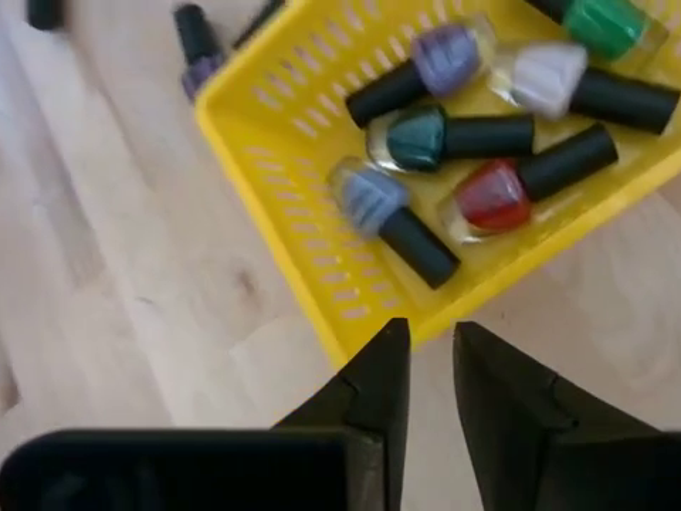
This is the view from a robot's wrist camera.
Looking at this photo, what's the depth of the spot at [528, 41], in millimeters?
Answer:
Maybe 165 mm.
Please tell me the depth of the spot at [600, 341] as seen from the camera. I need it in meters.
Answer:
Its depth is about 0.15 m.
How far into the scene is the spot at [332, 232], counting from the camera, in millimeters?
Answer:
172 mm, roughly.
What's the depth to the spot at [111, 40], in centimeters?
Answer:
Approximately 28 cm.
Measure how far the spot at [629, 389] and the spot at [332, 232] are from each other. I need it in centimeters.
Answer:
Roughly 12 cm.
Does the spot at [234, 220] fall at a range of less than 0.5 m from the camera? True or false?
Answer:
True
